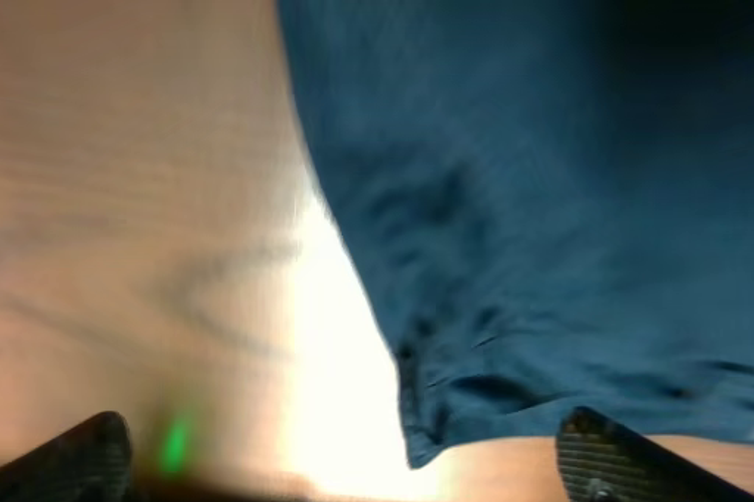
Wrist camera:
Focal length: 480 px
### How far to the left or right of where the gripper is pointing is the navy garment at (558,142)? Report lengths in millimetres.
67 mm right to line up with the navy garment at (558,142).

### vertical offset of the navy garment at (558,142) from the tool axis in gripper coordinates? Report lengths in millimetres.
The TCP, moving up or down in the gripper's frame to center on the navy garment at (558,142), needs to go 41 mm up.

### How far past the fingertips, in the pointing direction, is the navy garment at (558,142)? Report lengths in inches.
The navy garment at (558,142) is 3.2 in ahead.

